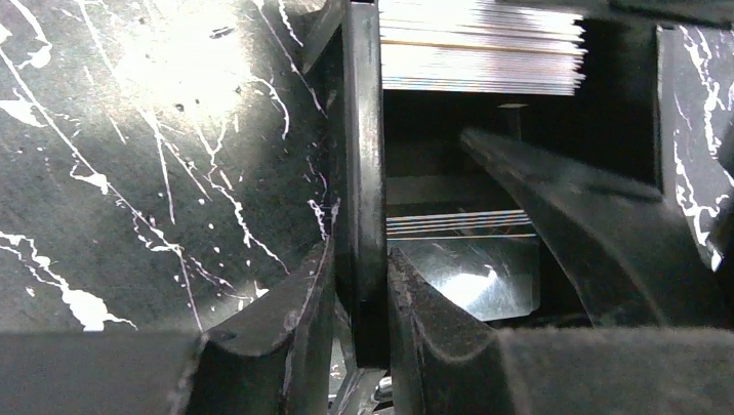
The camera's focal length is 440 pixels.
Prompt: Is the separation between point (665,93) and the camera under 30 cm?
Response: yes

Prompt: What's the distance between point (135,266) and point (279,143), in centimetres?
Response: 7.7 cm

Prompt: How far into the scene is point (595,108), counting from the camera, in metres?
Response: 0.175 m

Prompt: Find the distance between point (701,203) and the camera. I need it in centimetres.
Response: 33.4 cm

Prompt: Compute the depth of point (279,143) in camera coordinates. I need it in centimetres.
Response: 19.4 cm

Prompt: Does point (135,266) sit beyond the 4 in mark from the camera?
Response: yes

